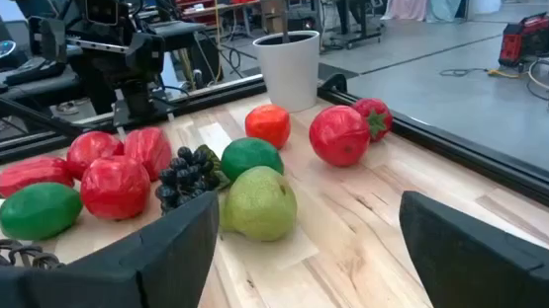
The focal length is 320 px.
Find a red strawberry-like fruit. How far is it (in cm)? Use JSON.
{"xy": [372, 109], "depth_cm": 46.6}
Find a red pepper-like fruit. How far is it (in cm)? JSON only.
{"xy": [339, 128], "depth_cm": 41.3}
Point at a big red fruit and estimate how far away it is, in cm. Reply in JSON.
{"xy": [95, 144], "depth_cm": 47.9}
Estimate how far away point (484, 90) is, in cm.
311.4
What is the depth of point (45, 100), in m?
0.964
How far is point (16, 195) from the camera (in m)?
0.375
